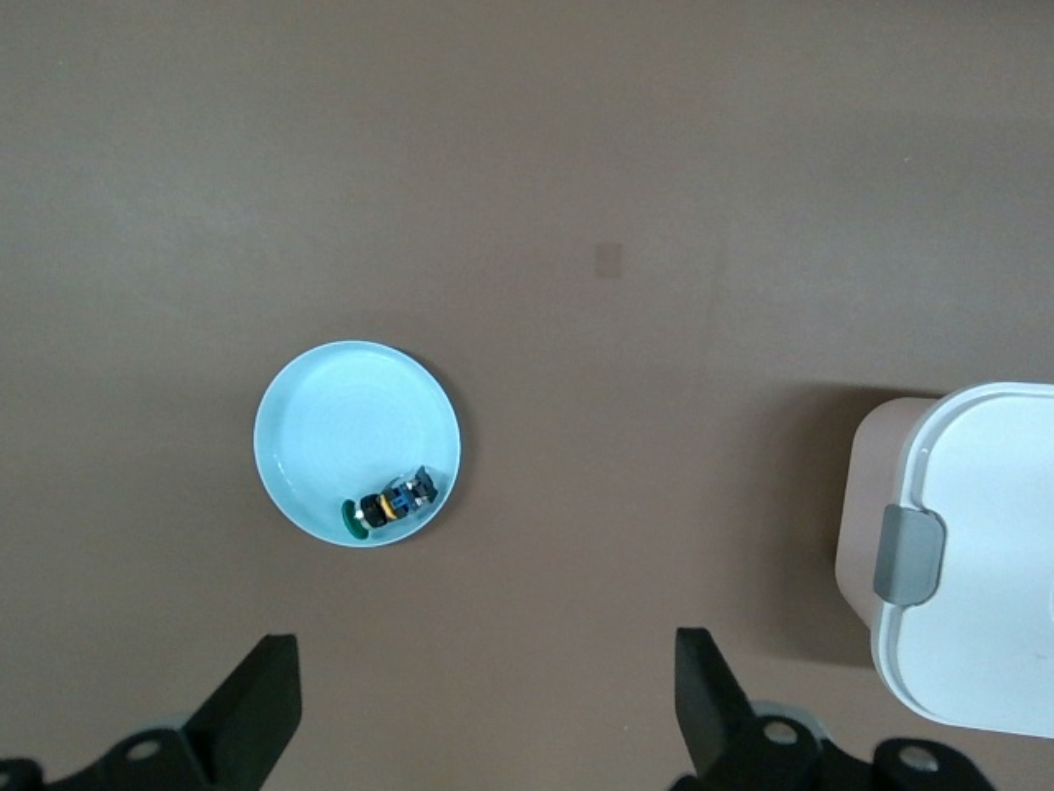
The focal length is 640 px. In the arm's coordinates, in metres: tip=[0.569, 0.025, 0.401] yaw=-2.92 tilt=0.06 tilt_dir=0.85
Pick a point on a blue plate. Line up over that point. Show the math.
Blue plate: pixel (353, 416)
Where the gripper would land: (543, 416)
Gap right in the image ≈ -0.172 m
Gap up in the image ≈ 0.003 m
Image right, in the arm's axes = (cos(yaw), sin(yaw)) = (cos(-2.92), sin(-2.92)) = (-0.976, -0.220)
Image up, in the arm's axes = (-sin(yaw), cos(yaw)) = (0.220, -0.976)
Move = gap right × image right + gap up × image up = -0.172 × (-0.976, -0.220) + 0.003 × (0.220, -0.976) = (0.169, 0.035) m
Goal = tip + move = (0.569, 0.025) + (0.169, 0.035) = (0.738, 0.060) m
Length of the move = √(0.169² + 0.035²) = 0.173 m
Lined up to begin with (within 0.02 m)? 0.173 ≥ 0.02, so no
